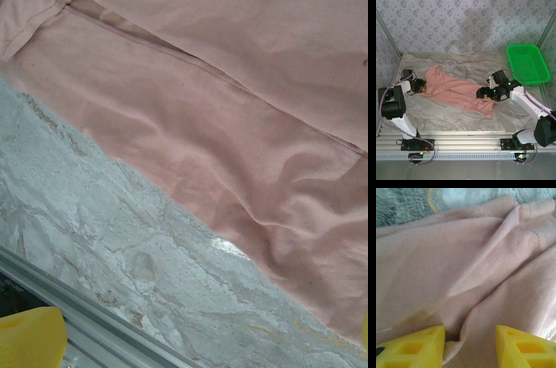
Q1. in my own camera frame should I move up or down so I'm pointing straight at the t-shirt near 276,123
A1. up

Q2. Relative to my gripper, is the t-shirt near 276,123 on the left or the right?
A2. right

Q3. Along the approach axis only, how far from the fingertips to the t-shirt near 276,123, in mm?
A3. 134

